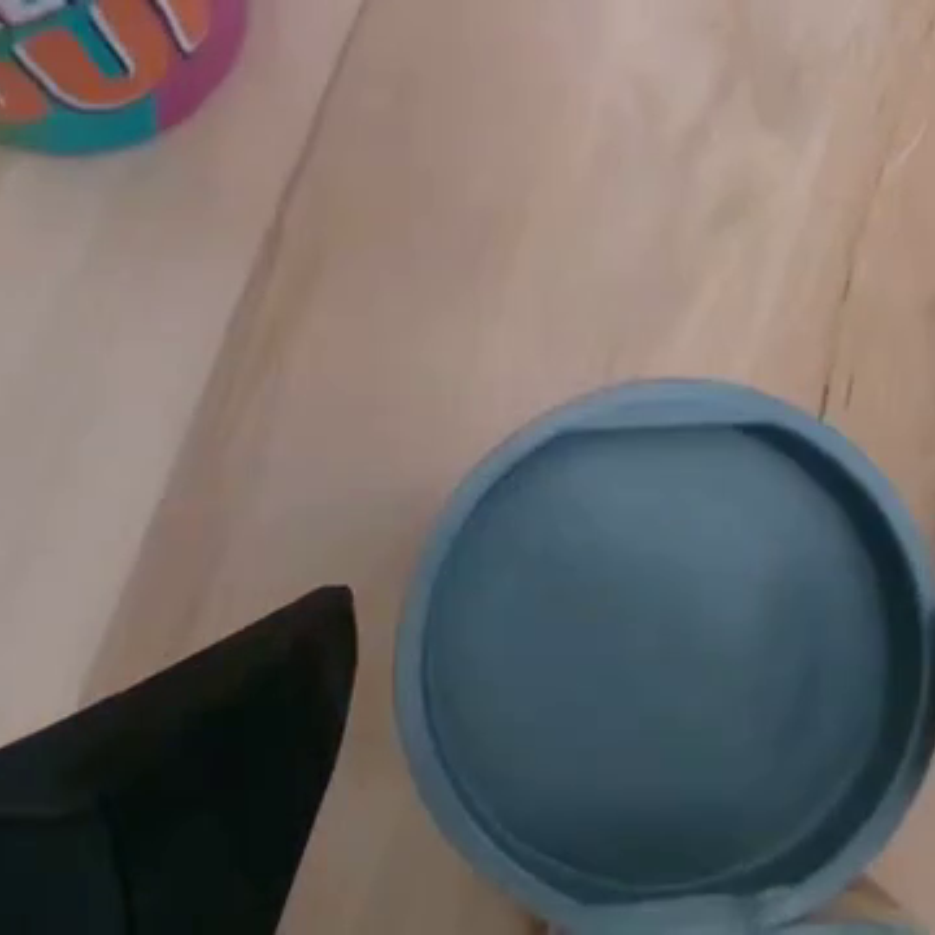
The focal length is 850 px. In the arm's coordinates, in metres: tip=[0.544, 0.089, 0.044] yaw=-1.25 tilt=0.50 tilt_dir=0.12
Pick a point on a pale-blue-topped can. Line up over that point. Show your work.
Pale-blue-topped can: pixel (668, 653)
Going straight down, the gripper lands at: (652, 616)
Gap right in the picture ≈ 0.001 m
Gap up in the picture ≈ -0.003 m
Picture right, in the arm's axes = (cos(yaw), sin(yaw)) = (cos(-1.25), sin(-1.25)) = (0.315, -0.949)
Picture up, in the arm's axes = (-sin(yaw), cos(yaw)) = (0.949, 0.315)
Move = gap right × picture right + gap up × picture up = 0.001 × (0.315, -0.949) + (-0.003) × (0.949, 0.315) = (-0.003, -0.002) m
New position = tip + move = (0.544, 0.089) + (-0.003, -0.002) = (0.541, 0.087) m
Distance to move = √((-0.003)² + (-0.002)²) = 0.004 m
Lined up to begin with (within 0.02 m)? 0.004 < 0.02, so yes
